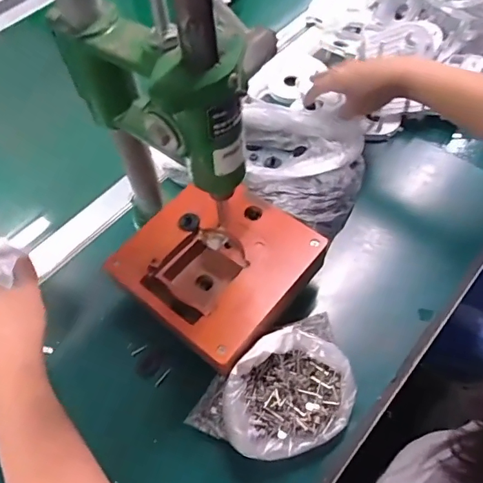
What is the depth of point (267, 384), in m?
0.374
